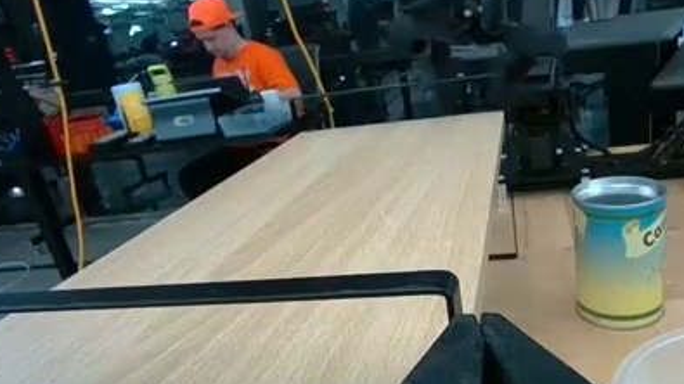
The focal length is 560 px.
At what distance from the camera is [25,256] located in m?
3.405

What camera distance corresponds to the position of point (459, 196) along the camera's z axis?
29.7cm

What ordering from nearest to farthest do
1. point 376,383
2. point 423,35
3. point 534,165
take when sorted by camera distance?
point 376,383, point 423,35, point 534,165

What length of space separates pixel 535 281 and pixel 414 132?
0.578 feet

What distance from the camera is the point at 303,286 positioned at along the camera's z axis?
0.144 m

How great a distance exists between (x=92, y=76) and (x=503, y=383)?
4014mm

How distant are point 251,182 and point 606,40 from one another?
91.6 centimetres

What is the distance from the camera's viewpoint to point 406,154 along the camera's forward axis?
1.323 ft

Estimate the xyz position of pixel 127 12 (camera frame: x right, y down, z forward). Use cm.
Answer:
(-125.4, -105.7, 362.8)

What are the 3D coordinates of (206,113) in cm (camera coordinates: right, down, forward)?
(-47.9, -28.2, 215.5)

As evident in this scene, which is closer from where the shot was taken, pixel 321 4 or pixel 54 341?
pixel 54 341

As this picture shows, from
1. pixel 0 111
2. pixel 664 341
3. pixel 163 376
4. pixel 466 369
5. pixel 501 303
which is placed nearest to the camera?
pixel 466 369

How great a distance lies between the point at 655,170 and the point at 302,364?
66.4 cm

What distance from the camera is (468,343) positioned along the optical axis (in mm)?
86

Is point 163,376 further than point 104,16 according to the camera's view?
No

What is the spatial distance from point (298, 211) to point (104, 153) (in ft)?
6.442

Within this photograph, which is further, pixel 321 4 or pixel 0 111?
pixel 321 4

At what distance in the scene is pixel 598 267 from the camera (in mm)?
390

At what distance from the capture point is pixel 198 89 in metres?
2.160

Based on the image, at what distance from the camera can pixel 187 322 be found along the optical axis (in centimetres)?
20.7

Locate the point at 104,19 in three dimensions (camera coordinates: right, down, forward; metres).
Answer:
(-1.390, -1.016, 3.647)

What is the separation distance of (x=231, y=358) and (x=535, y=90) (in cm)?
57.8

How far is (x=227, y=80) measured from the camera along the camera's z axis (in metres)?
2.211
